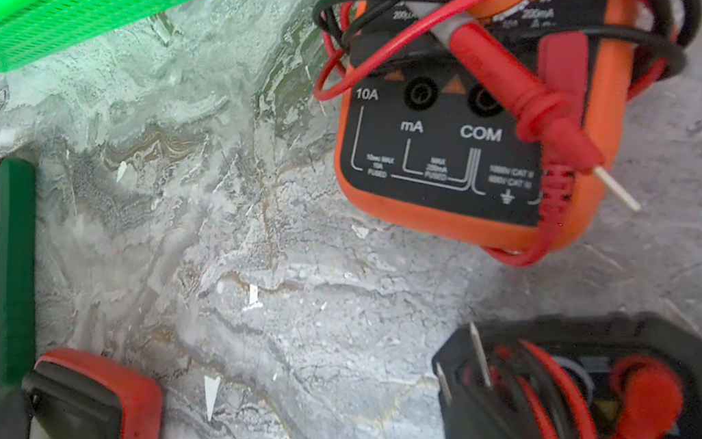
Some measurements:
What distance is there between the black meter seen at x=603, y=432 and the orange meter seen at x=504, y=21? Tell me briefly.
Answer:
About 0.101 metres.
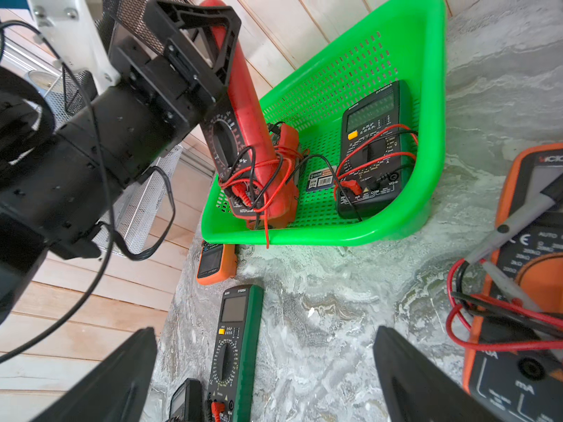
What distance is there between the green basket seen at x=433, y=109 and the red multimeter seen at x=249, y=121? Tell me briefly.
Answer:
About 0.152 metres.
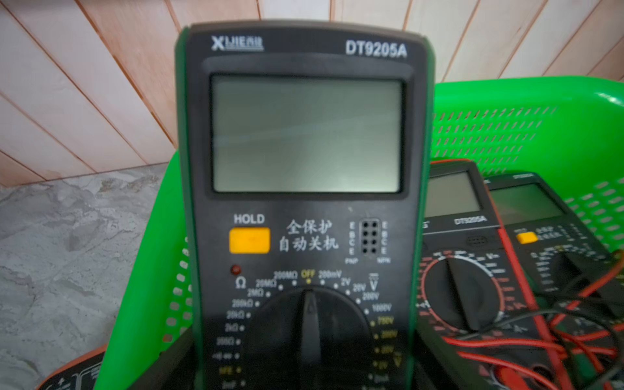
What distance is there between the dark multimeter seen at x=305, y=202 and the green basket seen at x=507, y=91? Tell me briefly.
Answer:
About 0.207 metres.
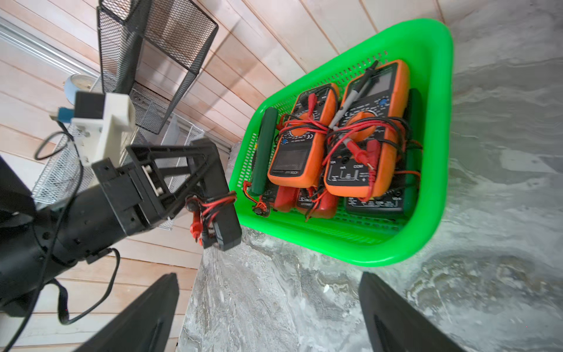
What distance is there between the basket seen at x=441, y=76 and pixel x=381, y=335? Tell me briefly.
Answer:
About 0.211 metres.
